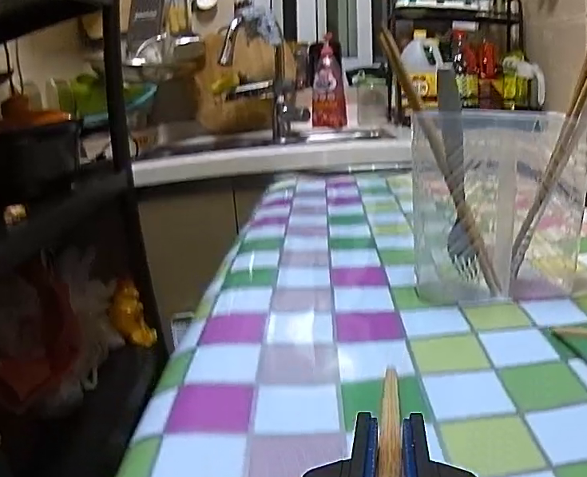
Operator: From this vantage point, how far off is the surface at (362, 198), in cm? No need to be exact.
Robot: 72
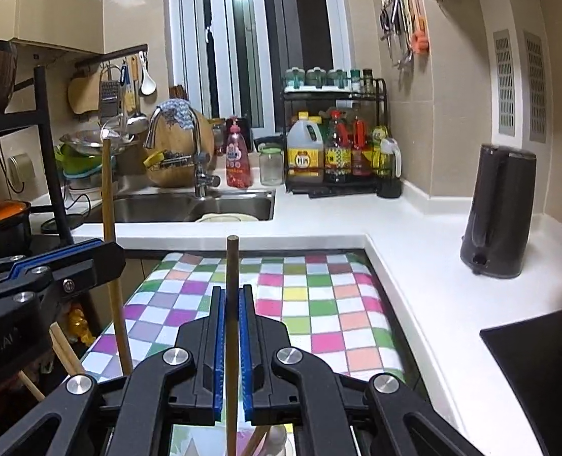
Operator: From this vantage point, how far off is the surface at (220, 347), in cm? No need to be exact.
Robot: 8
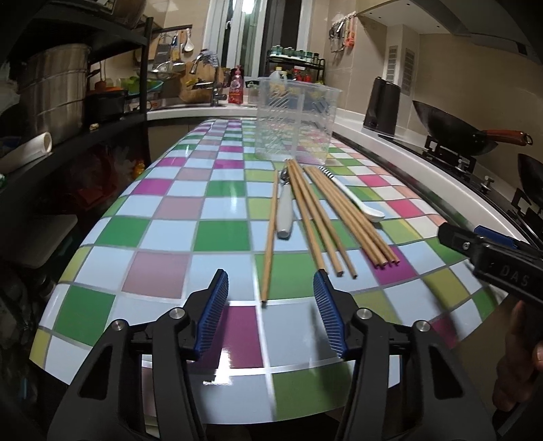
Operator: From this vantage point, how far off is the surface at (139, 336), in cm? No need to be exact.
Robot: 6
